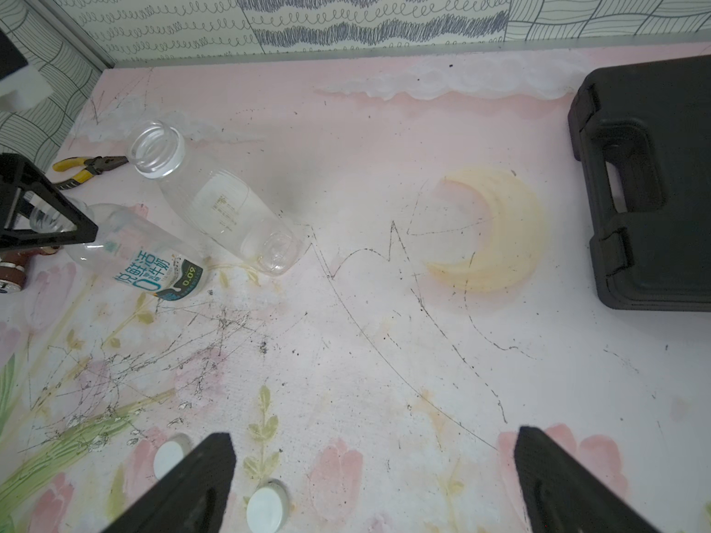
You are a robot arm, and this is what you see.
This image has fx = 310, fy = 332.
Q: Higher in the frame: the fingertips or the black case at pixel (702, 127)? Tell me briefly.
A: The black case at pixel (702, 127) is higher in the frame.
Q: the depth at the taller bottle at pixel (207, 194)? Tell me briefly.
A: Around 10 in.
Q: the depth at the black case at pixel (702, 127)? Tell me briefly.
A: Around 11 in.
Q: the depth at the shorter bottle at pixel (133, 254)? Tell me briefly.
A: Around 12 in.
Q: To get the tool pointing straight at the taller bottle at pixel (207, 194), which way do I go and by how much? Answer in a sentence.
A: Shift it 6 in left and 1 in up.
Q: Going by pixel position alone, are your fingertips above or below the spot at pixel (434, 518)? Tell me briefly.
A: In the photo, the fingertips are above the spot at pixel (434, 518).
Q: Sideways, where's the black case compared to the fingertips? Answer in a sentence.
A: I'd say 12 in right.
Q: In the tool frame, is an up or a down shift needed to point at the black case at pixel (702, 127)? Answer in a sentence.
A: Go up.
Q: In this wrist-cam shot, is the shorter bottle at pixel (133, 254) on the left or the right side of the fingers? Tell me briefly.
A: Left, that's it.
